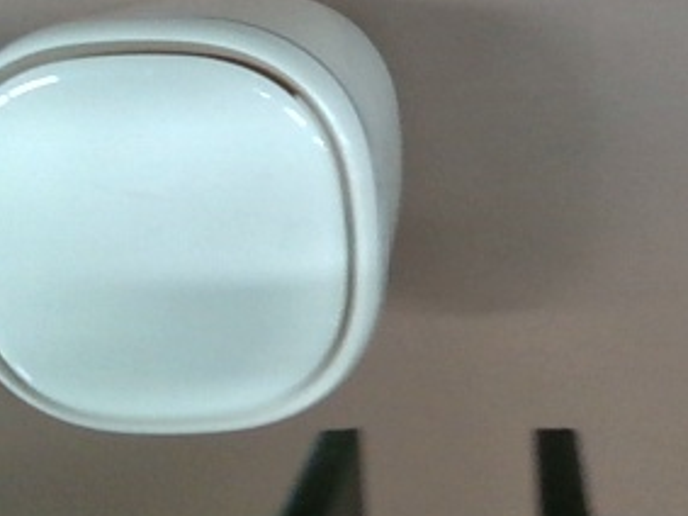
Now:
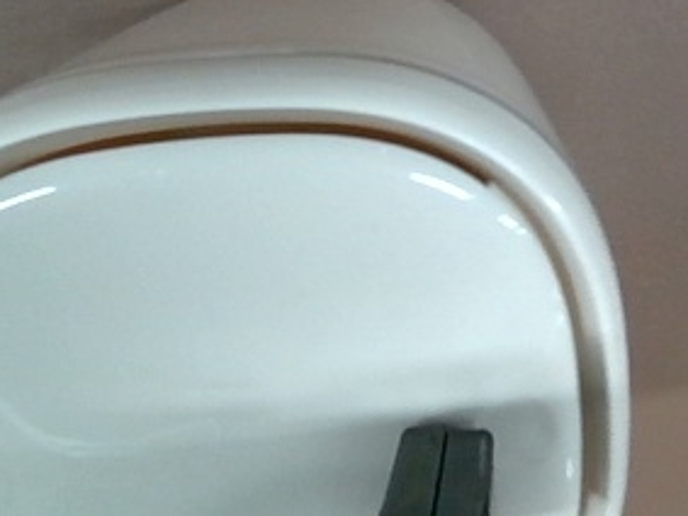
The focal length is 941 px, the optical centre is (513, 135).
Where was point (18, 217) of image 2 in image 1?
[37, 90]
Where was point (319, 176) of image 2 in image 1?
[196, 77]
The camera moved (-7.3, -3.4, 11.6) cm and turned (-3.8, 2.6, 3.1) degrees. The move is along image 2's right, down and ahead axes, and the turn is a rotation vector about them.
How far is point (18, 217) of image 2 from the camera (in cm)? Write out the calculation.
Match in image 1: (37, 90)
Lens distortion: small
Corrected for the turn = (37, 90) rotated by (3.8, -2.6, -3.1) degrees = (-24, 53)
Shift in y = 53 - 217 = -164 px
Pixels from centre = 53 - 135 = -82 px
Depth = (focal length × move down - pixels from centre × move ahead) / shift = (941 × (-3.4) - (-82) × 11.6) / (-164) = (-3199.4 - (-951.2)) / (-164) = -2248.2 / (-164) = 13.7 cm
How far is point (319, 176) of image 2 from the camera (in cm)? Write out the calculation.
Match in image 1: (196, 77)
Lens distortion: small
Corrected for the turn = (196, 77) rotated by (3.8, -2.6, -3.1) degrees = (141, 31)
Shift in x = 141 - 319 = -178 px
Pixels from centre = 141 - 513 = -372 px
Depth = (focal length × move right - pixels from centre × move ahead) / shift = (941 × (-7.3) - (-372) × 11.6) / (-178) = (-6869.3 - (-4315.2)) / (-178) = -2554.1 / (-178) = 14.3 cm
